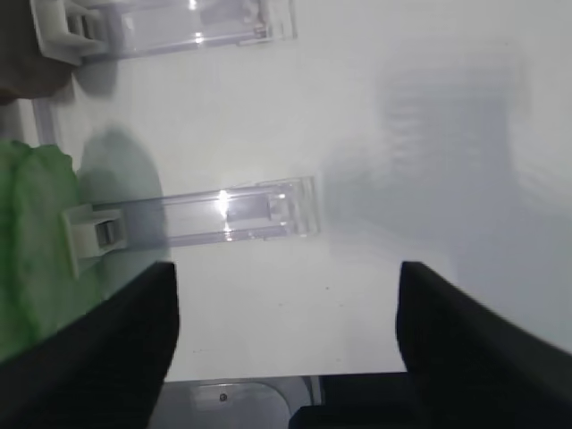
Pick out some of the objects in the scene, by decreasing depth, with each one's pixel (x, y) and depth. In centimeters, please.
- clear plastic tray: [270, 210]; 28.6 cm
- clear plastic tray: [136, 28]; 27.7 cm
- brown object: [25, 72]; 22.9 cm
- green plush toy: [40, 295]; 20.9 cm

